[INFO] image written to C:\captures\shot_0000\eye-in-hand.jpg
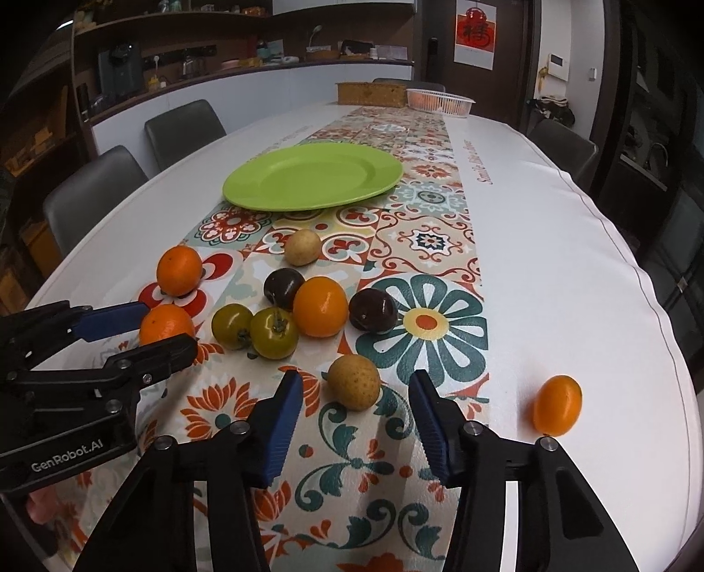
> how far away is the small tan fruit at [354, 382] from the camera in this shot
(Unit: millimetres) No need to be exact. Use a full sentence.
Along the camera's viewing axis, the small tan fruit at [354, 382] is 122 millimeters out.
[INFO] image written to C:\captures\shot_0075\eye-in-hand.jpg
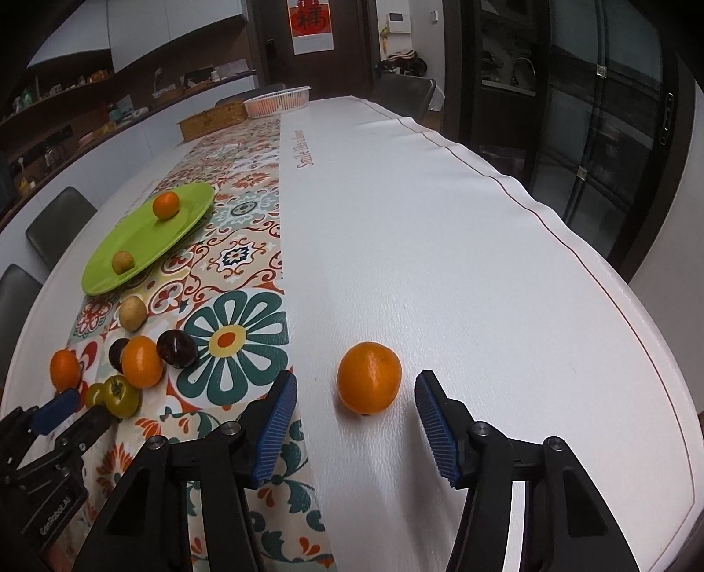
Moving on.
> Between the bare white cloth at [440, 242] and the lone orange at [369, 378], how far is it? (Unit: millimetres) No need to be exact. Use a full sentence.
Measured in 3D, the distance from the lone orange at [369, 378] to the bare white cloth at [440, 242] is 143 millimeters.
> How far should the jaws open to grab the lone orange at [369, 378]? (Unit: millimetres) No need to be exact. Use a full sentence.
To fit around the lone orange at [369, 378], the fingers should spread 30 millimeters.
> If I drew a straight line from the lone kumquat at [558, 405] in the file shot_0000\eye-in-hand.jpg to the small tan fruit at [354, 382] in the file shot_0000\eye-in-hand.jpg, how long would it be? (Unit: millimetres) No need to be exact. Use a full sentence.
The 3D distance between the lone kumquat at [558, 405] in the file shot_0000\eye-in-hand.jpg and the small tan fruit at [354, 382] in the file shot_0000\eye-in-hand.jpg comes to 109 millimeters.
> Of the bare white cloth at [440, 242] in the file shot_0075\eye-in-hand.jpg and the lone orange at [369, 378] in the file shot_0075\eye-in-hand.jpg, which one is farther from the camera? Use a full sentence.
Between the lone orange at [369, 378] in the file shot_0075\eye-in-hand.jpg and the bare white cloth at [440, 242] in the file shot_0075\eye-in-hand.jpg, the one lying at greater depth is the bare white cloth.
